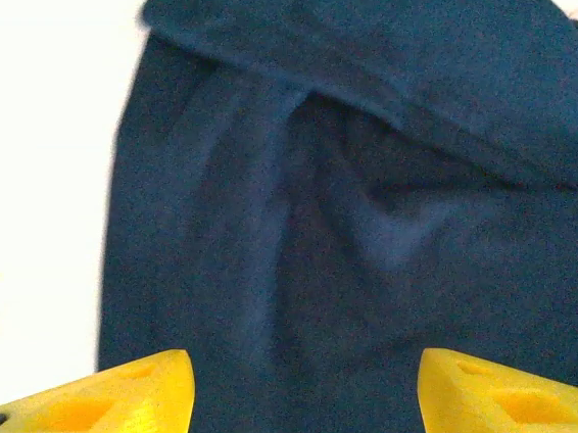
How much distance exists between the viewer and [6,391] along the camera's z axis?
17.0 cm

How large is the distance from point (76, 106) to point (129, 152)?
27 millimetres

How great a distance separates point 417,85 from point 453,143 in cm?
3.0

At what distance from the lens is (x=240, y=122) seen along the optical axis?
0.165 metres

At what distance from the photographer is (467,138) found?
17.3cm

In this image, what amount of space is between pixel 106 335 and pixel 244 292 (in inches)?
2.39

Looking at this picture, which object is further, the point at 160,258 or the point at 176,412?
the point at 160,258

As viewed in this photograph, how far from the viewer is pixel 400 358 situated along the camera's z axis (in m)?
0.180

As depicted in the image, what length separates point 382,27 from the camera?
166 mm

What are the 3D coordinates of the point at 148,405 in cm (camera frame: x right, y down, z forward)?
(-2.4, 3.3, 7.0)

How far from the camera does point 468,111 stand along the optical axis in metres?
0.172

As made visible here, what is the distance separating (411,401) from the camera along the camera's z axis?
0.182m

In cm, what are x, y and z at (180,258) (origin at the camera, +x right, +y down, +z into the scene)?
(-4.5, 1.8, 16.8)

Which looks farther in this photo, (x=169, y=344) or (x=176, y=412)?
(x=169, y=344)

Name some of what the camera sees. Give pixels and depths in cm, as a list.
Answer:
- shirt (380, 211): 17.3 cm

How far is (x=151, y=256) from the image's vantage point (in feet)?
0.550

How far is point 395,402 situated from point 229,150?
136 mm

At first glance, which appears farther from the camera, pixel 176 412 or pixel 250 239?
pixel 250 239
